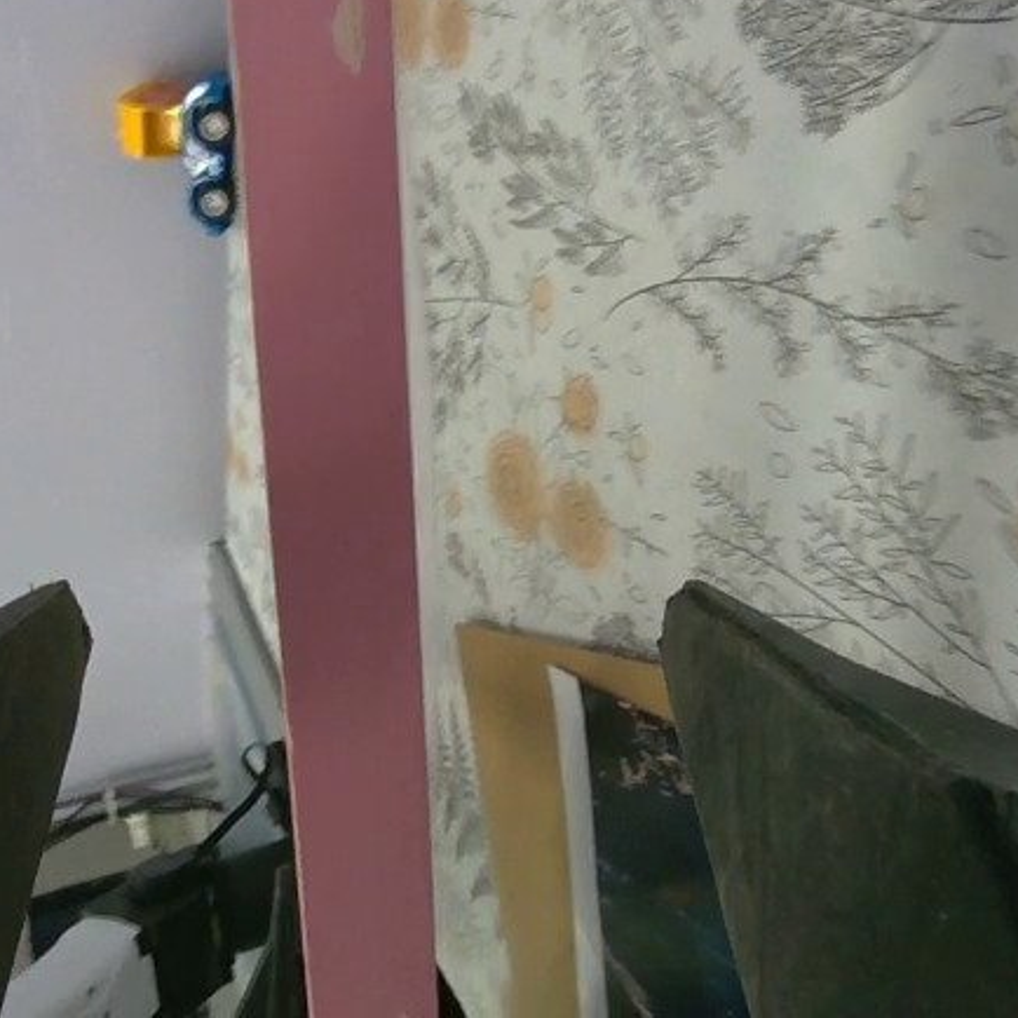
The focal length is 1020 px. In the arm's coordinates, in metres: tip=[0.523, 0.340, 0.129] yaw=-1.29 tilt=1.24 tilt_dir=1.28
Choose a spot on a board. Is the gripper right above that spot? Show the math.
Board: pixel (514, 784)
Where the gripper would land: (958, 479)
Offset right in the picture ≈ -0.153 m
Offset up in the picture ≈ -0.174 m
Picture right, in the arm's axes = (cos(yaw), sin(yaw)) = (cos(-1.29), sin(-1.29)) = (0.277, -0.961)
Picture up, in the arm's axes = (-sin(yaw), cos(yaw)) = (0.961, 0.277)
Move = offset right × picture right + offset up × picture up = -0.153 × (0.277, -0.961) + (-0.174) × (0.961, 0.277) = (-0.210, 0.099) m
New position = tip + move = (0.523, 0.340) + (-0.210, 0.099) = (0.313, 0.439) m
Length of the move = √((-0.210)² + 0.099²) = 0.232 m
Lined up (within 0.02 m)? 0.232 ≥ 0.02, so no
